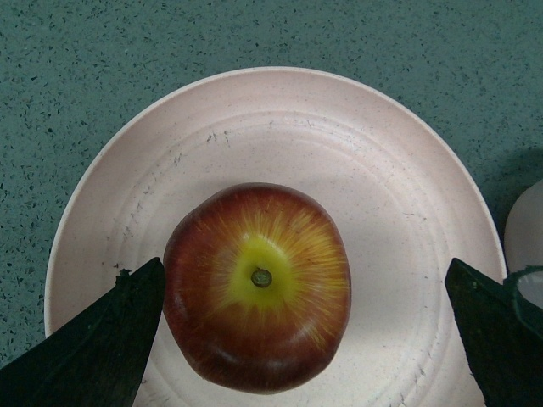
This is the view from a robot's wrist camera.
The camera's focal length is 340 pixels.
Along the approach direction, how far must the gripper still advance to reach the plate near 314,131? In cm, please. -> 11.6 cm
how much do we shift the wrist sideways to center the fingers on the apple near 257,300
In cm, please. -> left by 1.5 cm
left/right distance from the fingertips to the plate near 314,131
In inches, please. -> right by 0.6 in
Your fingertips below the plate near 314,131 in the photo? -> yes
